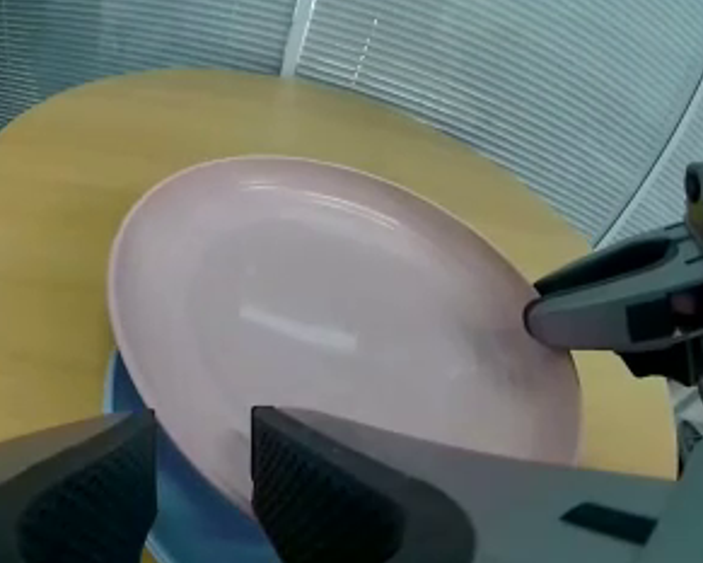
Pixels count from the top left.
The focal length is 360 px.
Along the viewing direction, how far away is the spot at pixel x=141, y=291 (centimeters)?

12.9 cm

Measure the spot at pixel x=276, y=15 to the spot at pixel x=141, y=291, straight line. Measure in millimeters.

922 mm

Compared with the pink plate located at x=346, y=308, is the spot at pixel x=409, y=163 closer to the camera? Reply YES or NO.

NO

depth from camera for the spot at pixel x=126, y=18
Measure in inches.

27.7 in

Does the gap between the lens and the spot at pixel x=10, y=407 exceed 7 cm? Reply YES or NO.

YES

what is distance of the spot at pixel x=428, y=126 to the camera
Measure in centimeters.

90.4 cm

